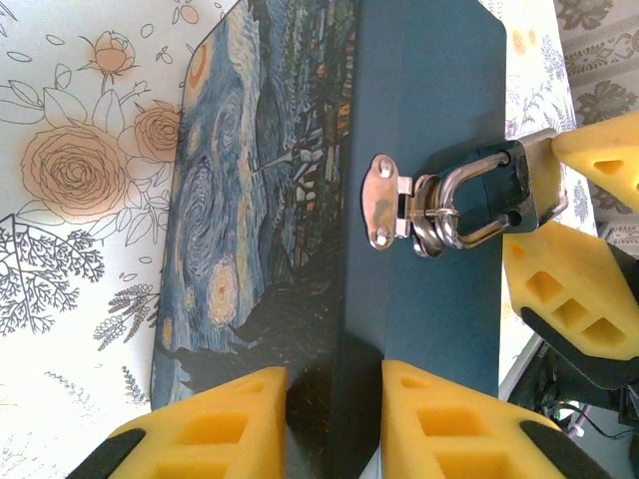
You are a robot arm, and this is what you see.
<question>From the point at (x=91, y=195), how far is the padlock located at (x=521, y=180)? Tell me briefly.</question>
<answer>About 17cm, straight-line.</answer>
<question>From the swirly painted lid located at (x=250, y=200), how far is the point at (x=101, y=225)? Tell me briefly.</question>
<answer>About 9cm, straight-line.</answer>
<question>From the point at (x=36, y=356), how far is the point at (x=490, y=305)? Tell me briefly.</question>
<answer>About 17cm, straight-line.</answer>
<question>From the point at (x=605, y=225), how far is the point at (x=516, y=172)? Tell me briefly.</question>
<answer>About 65cm, straight-line.</answer>
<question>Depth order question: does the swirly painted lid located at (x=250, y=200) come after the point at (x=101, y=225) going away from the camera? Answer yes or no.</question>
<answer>No</answer>
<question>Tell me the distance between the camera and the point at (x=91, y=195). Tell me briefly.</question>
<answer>Looks like 17cm.</answer>
